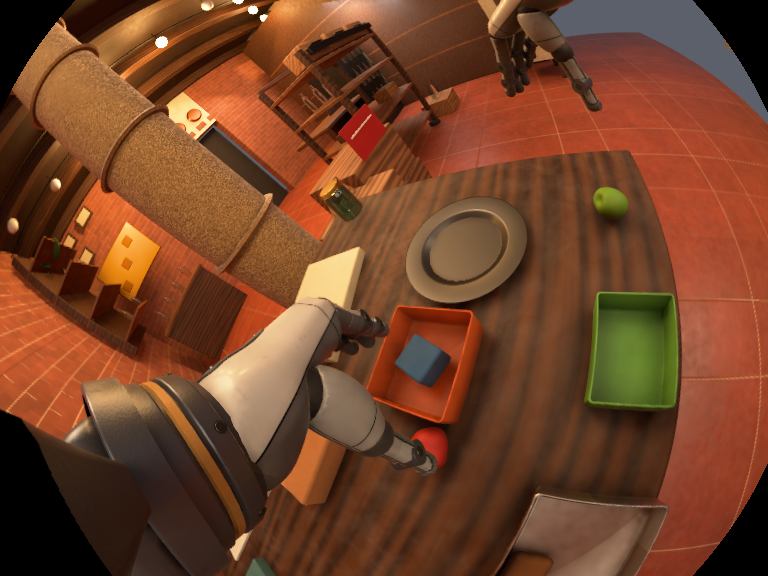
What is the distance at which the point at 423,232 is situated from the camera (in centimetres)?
55.0

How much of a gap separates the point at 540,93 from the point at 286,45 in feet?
14.482

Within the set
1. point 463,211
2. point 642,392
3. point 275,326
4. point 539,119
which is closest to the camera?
point 275,326

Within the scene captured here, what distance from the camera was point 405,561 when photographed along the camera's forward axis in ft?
0.743

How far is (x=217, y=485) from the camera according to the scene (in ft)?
0.125

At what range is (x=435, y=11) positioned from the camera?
2.006 meters

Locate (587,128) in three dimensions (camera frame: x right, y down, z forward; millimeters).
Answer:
(1601, -1255, 1260)

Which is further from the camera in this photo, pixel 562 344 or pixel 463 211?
pixel 463 211

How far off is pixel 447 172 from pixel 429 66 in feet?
8.980

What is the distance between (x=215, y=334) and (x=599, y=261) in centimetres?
396.9

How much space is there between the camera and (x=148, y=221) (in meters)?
2.820

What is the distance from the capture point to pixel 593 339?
24.2 cm

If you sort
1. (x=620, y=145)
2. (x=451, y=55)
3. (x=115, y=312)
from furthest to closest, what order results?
(x=451, y=55)
(x=115, y=312)
(x=620, y=145)

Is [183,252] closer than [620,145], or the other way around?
[620,145]

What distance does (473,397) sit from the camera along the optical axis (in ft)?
1.089

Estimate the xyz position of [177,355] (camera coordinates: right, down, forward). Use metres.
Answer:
(-3.221, 1.053, 2.954)

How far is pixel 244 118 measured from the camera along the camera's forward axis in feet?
12.737

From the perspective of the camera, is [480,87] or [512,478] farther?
[480,87]

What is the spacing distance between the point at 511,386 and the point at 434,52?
14.770 feet

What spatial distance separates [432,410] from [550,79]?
3.584 metres

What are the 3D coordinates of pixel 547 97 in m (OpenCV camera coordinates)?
(1.678, -1.955, 1.703)

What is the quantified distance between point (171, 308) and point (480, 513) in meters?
4.759

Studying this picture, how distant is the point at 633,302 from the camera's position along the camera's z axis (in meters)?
0.220
